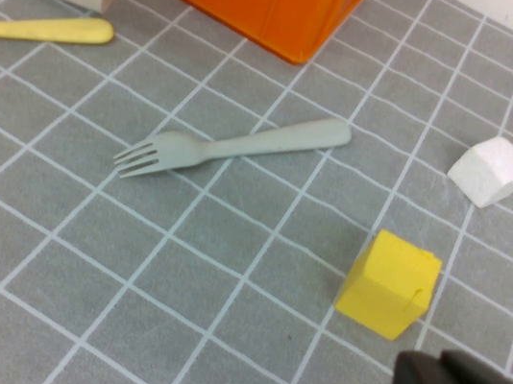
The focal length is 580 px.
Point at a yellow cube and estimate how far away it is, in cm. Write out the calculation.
Location: (389, 283)
Opposite edges: (369, 329), (411, 244)
Size in pixels = √((411 − 369)² + (329 − 244)²) = 95 px
Physical size ≈ 5.0 cm
Depth = focal length × physical size ÷ size in pixels = 580 × 5.0 ÷ 95 = 30.5 cm
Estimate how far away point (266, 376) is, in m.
0.283
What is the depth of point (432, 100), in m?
0.426
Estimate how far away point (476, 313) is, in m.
0.331
